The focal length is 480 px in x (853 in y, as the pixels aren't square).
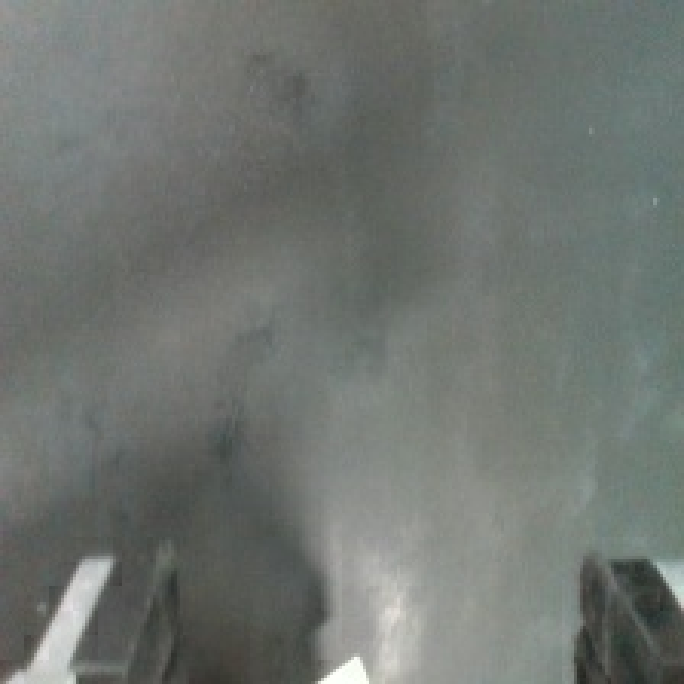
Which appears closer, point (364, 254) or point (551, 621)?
point (364, 254)

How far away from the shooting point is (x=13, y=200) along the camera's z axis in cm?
8.7

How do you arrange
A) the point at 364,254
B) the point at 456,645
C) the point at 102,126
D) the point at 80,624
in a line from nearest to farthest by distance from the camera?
the point at 80,624
the point at 102,126
the point at 364,254
the point at 456,645

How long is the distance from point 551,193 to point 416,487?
5.7 centimetres

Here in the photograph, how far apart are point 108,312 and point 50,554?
2.9 centimetres

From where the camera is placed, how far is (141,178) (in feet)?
0.309

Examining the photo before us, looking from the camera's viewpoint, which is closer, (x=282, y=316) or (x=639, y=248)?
(x=282, y=316)

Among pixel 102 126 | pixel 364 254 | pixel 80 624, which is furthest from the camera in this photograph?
pixel 364 254

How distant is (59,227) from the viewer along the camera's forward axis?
0.090 m

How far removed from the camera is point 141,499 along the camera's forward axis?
0.100 metres

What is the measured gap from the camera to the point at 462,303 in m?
0.123

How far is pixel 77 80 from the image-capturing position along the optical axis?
8.9 centimetres

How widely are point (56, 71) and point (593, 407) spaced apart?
0.467 feet

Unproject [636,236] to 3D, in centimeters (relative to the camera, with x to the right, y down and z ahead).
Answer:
(8.5, -1.6, 14.2)

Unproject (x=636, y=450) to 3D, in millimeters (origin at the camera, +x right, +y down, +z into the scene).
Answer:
(90, 20, 151)

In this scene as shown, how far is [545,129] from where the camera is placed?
0.414 ft

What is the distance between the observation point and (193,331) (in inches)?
3.95

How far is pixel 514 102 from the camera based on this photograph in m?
0.122

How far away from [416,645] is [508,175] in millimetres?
73

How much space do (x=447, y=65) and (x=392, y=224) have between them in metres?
0.025

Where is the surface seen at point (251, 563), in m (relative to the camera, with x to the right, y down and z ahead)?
(-0.022, 0.029, 0.110)

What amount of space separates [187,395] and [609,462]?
0.403ft

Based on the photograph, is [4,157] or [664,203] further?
[664,203]
